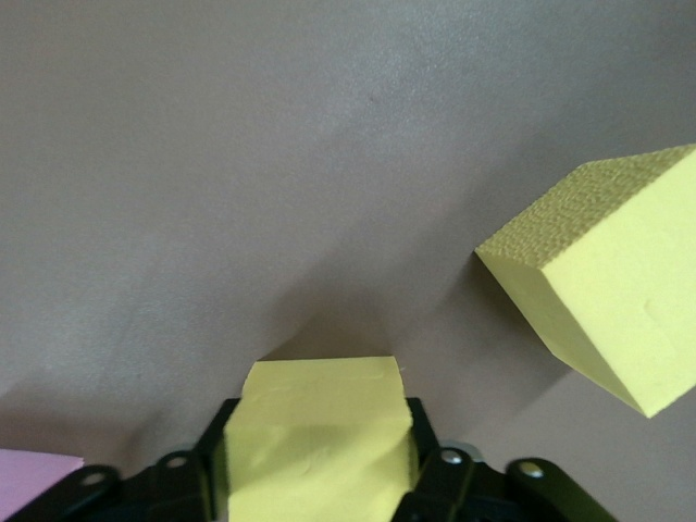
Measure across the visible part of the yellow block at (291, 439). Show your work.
Physical span: about 5.6 cm
Edges: (225, 439), (410, 439)
Apparent span = 410 - 225 = 185 px
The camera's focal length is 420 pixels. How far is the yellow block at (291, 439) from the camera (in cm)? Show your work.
Depth = focal length * physical span / apparent span = 420 * 5.6 / 185 = 12.7 cm
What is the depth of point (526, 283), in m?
0.15
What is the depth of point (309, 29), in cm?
16.7
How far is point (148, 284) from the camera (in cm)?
17.8
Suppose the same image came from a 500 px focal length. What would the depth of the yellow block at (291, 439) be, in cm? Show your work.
Depth = focal length * physical span / apparent span = 500 * 5.6 / 185 = 15.1 cm
